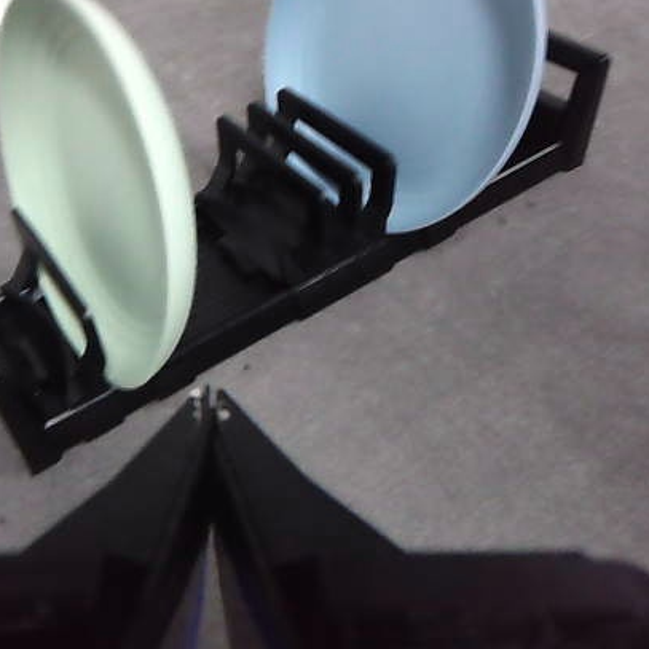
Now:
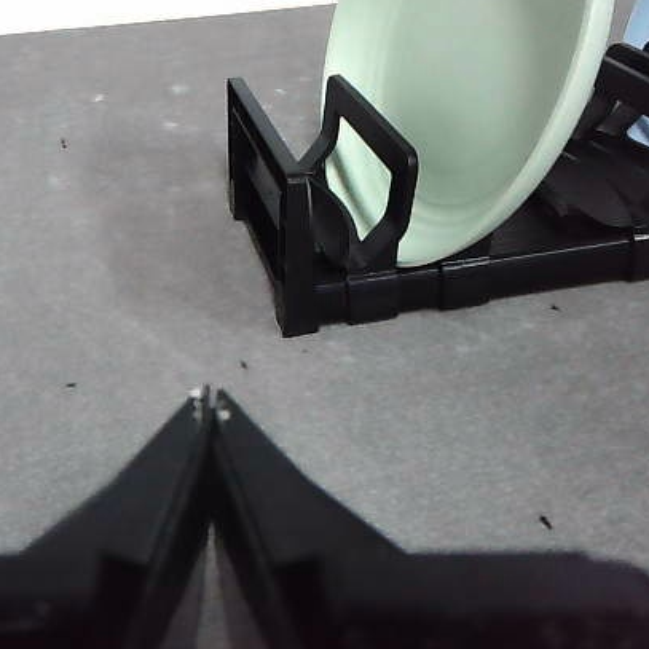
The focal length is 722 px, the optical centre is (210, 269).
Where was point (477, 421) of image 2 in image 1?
hidden
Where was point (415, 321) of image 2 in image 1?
[141, 419]
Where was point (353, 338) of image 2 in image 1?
[92, 457]
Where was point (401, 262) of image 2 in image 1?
[112, 383]
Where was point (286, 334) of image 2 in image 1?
[35, 471]
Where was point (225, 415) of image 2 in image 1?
on the gripper
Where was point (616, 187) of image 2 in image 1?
[276, 236]
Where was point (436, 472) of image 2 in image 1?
hidden
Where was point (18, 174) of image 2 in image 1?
out of view
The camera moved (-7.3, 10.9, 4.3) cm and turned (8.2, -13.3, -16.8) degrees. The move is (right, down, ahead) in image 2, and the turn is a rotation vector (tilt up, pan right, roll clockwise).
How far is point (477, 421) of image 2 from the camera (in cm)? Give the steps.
In image 1: hidden, so can't triangulate
Estimated depth ~ 27.7 cm
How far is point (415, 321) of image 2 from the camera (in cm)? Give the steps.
In image 1: (141, 419)
Lens distortion: small
Without the rotation = (141, 419) rotated by (-8.2, 13.3, 16.8) degrees = (250, 526)
Disparity in y = 526 - 321 = 205 px
Pixels from centre = 526 - 269 = 257 px
Depth = (focal length * move down - pixels from centre * move ahead) / disparity = (722 * 10.9 - 257 * 4.3) / 205 = (7869.8 - 1105.1) / 205 = 6764.7 / 205 = 33.0 cm
